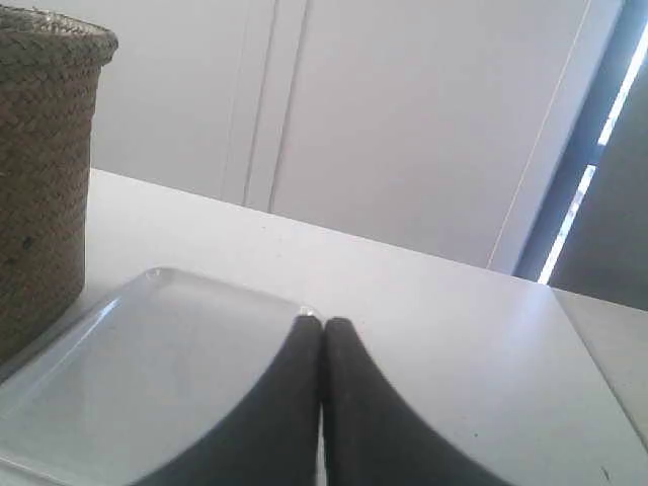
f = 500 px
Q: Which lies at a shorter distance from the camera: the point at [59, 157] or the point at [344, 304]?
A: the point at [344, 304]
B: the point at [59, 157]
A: B
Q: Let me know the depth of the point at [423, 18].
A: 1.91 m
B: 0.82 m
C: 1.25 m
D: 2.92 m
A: B
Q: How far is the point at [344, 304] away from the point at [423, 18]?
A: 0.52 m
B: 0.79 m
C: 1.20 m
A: A
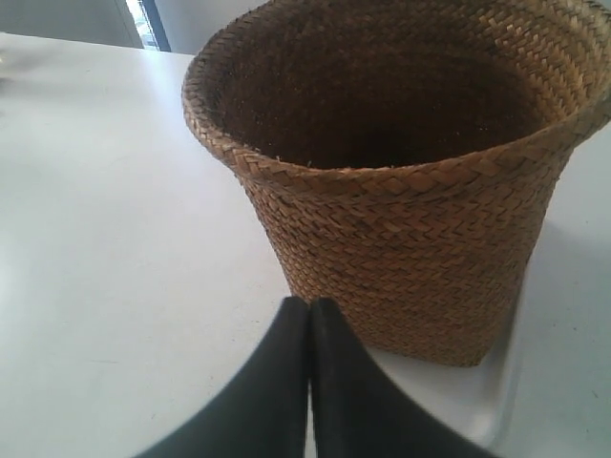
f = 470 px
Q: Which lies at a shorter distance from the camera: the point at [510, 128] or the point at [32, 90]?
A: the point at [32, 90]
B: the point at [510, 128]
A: B
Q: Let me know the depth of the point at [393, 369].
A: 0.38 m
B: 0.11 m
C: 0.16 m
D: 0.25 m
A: A
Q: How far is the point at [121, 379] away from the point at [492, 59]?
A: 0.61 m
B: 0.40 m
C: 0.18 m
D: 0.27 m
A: B
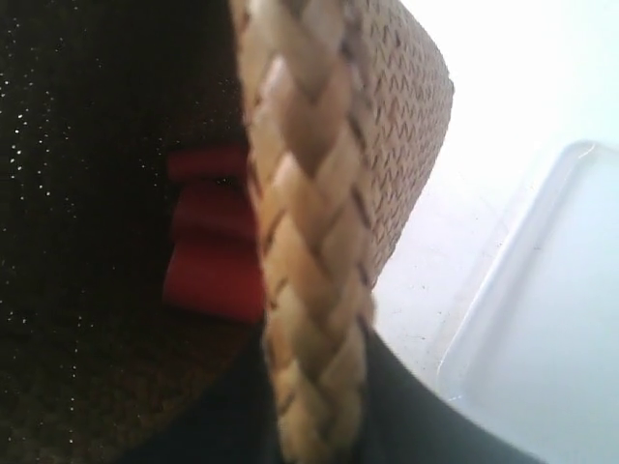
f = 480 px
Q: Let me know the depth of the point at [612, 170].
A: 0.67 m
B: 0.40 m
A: B
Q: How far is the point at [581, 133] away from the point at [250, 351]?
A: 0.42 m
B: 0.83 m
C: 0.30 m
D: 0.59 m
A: A
